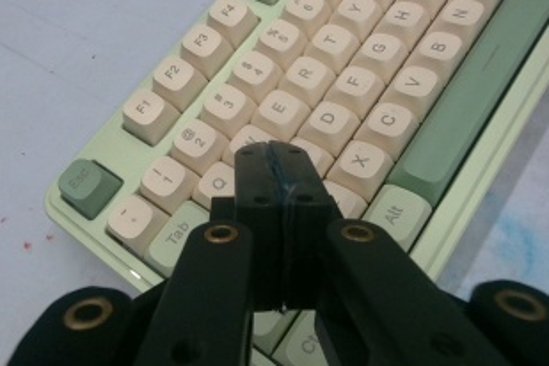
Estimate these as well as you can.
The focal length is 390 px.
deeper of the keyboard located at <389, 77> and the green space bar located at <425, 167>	the keyboard
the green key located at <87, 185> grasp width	1.9 cm
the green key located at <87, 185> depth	14.5 cm
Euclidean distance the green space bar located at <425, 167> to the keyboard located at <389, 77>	4.2 cm
